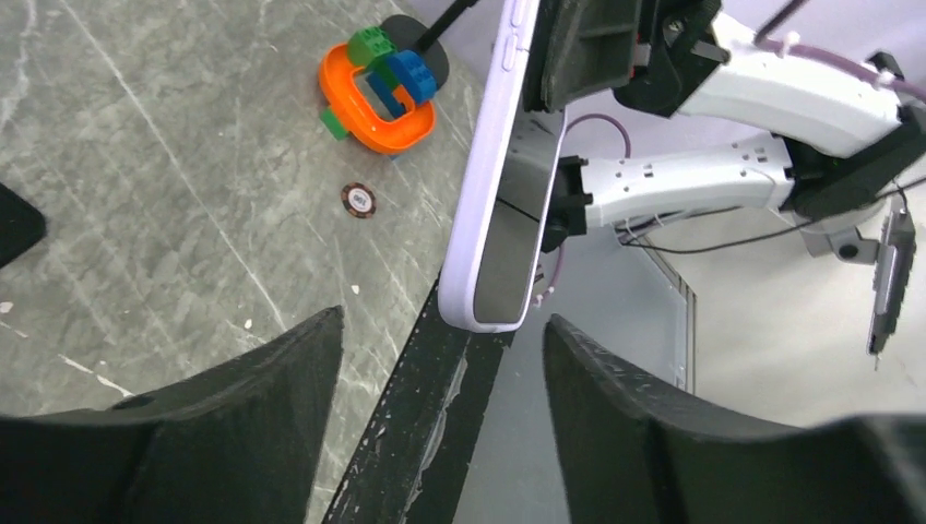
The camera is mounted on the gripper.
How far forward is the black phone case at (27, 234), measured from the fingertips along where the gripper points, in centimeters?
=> About 12.1 cm.
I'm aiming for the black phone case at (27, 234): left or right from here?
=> Left.
